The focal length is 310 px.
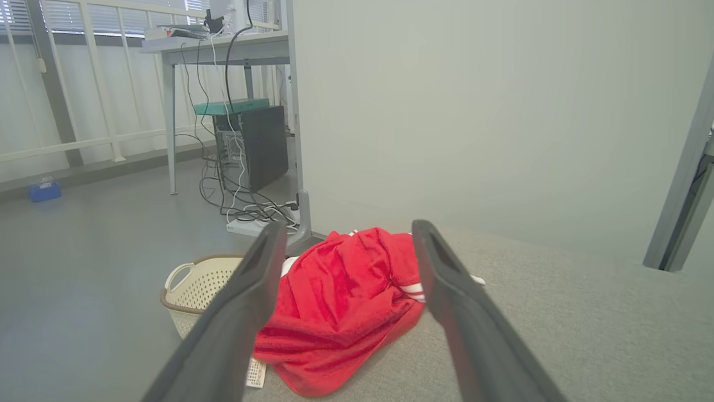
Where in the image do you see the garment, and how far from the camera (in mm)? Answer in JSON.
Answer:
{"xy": [335, 309], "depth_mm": 318}

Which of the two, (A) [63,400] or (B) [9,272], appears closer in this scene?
(A) [63,400]

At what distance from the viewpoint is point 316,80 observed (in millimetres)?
965

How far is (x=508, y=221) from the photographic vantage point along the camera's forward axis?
2.619 ft

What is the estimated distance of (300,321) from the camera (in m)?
0.28

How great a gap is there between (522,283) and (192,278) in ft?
2.69

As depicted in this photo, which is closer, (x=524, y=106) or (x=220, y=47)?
(x=524, y=106)

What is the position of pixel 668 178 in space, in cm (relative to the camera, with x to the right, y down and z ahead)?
(62.4, -4.6, 60.8)

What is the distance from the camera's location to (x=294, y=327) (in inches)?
10.83

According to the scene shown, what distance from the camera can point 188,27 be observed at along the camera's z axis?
4.075 feet

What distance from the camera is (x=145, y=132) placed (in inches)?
81.16

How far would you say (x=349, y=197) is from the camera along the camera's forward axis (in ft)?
3.42

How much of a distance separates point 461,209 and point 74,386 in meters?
0.99

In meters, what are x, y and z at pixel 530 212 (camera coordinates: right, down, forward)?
(0.424, 0.029, 0.764)

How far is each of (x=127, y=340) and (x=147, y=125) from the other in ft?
5.90

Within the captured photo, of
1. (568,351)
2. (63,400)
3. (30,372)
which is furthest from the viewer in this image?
(30,372)

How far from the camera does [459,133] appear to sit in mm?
797

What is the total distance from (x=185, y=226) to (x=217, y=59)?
708mm
